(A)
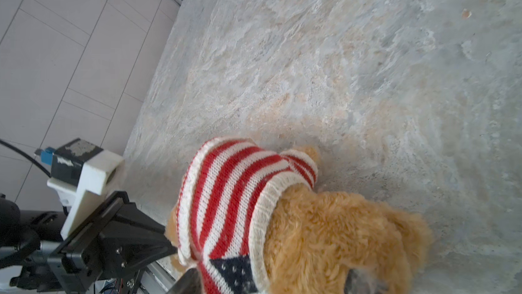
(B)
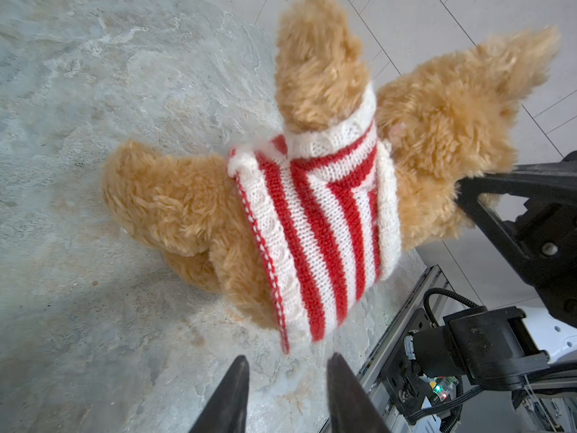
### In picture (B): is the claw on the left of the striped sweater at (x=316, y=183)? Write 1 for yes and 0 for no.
1

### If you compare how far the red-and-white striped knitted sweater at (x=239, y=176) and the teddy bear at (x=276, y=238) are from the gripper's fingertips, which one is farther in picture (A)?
the red-and-white striped knitted sweater

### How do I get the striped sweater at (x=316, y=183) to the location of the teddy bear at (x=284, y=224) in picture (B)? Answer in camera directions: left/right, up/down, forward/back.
left: 0.6 inches, down: 0.7 inches, back: 0.1 inches

